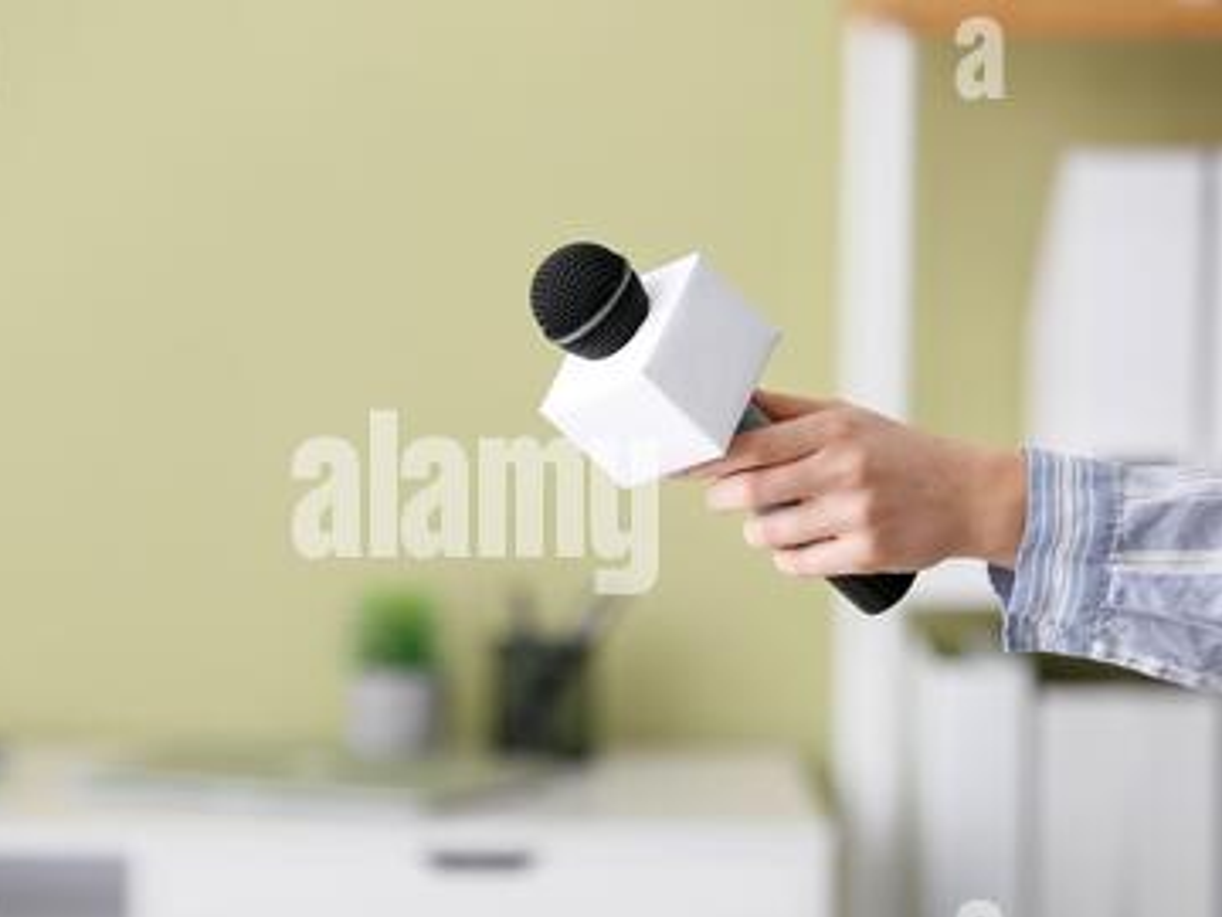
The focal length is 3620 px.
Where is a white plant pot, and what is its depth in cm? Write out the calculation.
Position in the image: (392, 714)
Opposite edges: (354, 752), (432, 674)
Size in pixels = √((432 − 354)² + (752 − 674)²) = 110 px
Physical size ≈ 9.6 cm
Depth = focal length × physical size ÷ size in pixels = 3620 × 9.6 ÷ 110 = 315.9 cm
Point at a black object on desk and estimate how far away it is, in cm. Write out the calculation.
Position in the image: (548, 684)
Opposite edges: (531, 752), (592, 599)
Size in pixels = √((592 − 531)² + (752 − 599)²) = 165 px
Physical size ≈ 14.2 cm
Depth = focal length × physical size ÷ size in pixels = 3620 × 14.2 ÷ 165 = 311.5 cm
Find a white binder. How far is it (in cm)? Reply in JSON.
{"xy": [972, 820], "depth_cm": 296.2}
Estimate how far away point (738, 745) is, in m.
3.200
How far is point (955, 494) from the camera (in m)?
1.970
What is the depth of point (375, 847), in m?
2.879
